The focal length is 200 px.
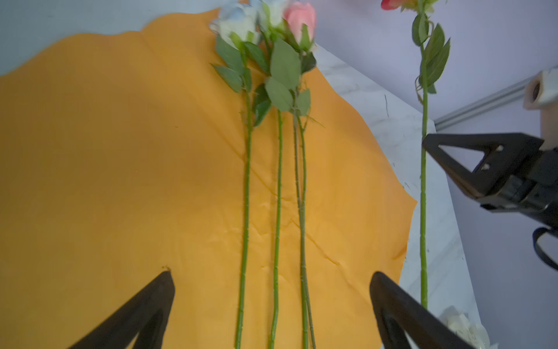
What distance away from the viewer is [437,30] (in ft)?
0.786

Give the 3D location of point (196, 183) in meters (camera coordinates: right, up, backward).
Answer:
(-0.096, -0.013, -0.242)

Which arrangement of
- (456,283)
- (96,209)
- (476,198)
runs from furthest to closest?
1. (456,283)
2. (476,198)
3. (96,209)

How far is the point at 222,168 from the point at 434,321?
0.239 m

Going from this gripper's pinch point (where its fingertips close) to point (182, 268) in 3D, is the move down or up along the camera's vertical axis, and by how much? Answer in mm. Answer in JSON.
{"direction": "down", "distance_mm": 47}

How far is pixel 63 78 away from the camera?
0.667 ft

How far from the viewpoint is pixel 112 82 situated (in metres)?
0.224

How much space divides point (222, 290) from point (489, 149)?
32.6 centimetres

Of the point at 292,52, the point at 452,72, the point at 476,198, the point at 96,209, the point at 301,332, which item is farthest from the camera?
the point at 452,72

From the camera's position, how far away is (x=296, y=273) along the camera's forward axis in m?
0.276

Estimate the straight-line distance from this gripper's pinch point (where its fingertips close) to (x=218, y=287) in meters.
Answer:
0.162

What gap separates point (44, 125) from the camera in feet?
0.618

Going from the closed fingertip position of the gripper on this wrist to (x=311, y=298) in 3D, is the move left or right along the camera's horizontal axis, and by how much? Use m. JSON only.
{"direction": "right", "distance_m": 0.054}

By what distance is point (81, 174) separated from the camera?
0.630 ft

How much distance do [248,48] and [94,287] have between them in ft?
1.047

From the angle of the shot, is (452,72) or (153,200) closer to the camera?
(153,200)

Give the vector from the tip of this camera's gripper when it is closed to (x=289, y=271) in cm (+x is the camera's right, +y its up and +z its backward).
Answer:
(2.2, -7.8, -17.8)

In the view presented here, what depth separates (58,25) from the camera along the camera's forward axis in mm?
216

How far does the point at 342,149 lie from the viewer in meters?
0.395

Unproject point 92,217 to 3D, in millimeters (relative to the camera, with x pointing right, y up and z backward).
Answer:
(-174, -41, -188)

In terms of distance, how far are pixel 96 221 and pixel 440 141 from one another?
37.8cm

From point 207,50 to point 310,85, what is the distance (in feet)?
0.662

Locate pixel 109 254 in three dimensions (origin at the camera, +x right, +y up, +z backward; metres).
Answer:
(-0.157, -0.074, -0.187)

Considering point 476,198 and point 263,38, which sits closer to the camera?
point 476,198

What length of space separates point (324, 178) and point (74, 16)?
0.387 metres

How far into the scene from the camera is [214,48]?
0.305 meters
